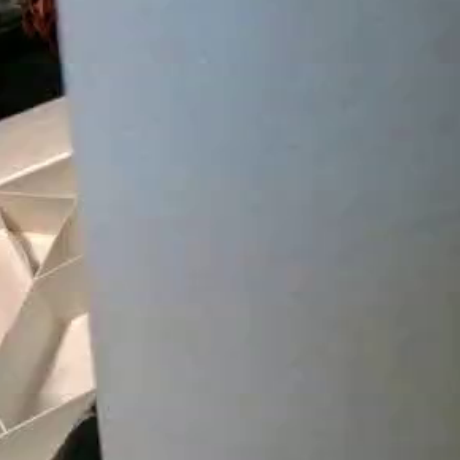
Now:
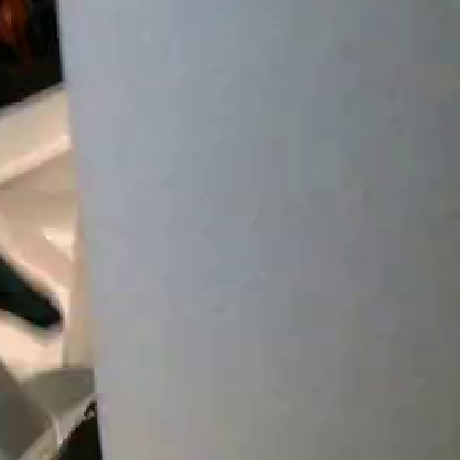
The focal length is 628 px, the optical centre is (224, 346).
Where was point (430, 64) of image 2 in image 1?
out of view
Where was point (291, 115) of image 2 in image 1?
out of view
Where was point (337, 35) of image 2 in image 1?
out of view
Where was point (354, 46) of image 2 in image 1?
out of view
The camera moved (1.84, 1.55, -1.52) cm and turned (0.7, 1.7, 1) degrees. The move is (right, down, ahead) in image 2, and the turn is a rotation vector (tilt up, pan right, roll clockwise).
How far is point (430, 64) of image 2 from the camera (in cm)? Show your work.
In image 1: out of view, so can't triangulate
Depth by eye ≈ 3.9 cm
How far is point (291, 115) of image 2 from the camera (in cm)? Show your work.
In image 1: out of view, so can't triangulate
Depth by eye ≈ 4.1 cm
